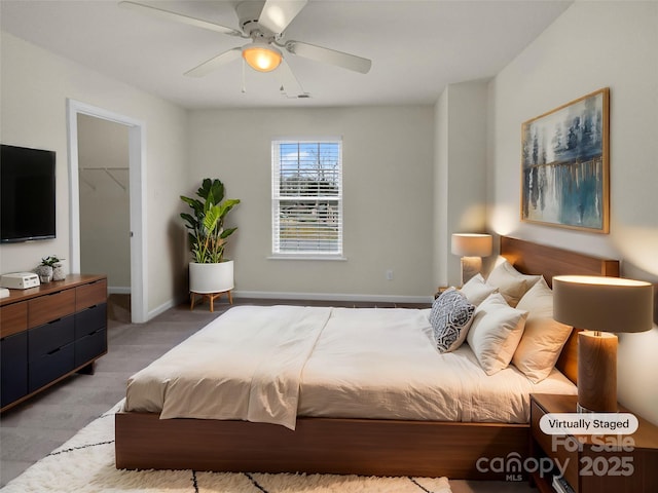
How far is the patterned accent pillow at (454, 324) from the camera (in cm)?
260.3
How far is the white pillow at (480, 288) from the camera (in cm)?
308.6
